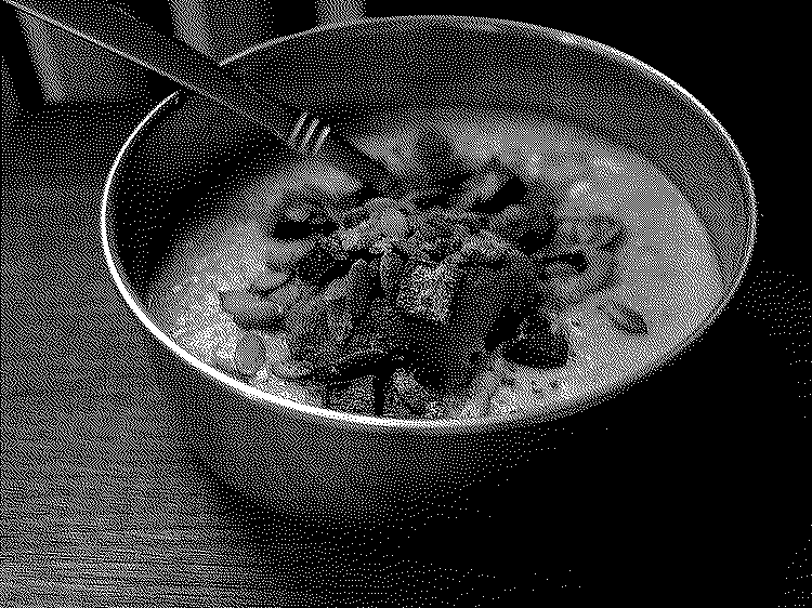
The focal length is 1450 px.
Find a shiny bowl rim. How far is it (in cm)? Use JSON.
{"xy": [468, 421], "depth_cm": 32.4}
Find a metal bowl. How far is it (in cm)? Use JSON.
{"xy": [362, 87], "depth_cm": 37.6}
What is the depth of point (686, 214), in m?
0.366
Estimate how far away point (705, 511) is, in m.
0.386
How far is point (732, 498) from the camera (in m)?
0.387
